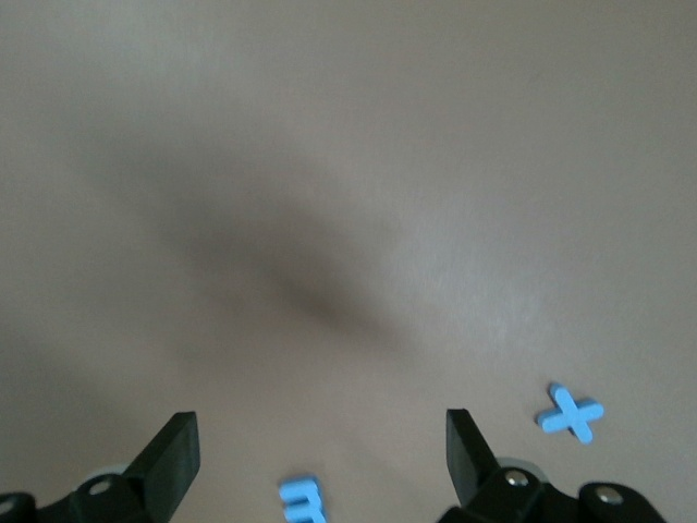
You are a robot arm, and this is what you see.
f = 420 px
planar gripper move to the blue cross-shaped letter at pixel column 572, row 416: right: 14.3 centimeters / down: 4.1 centimeters
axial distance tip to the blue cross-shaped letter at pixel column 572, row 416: 8.0 centimeters
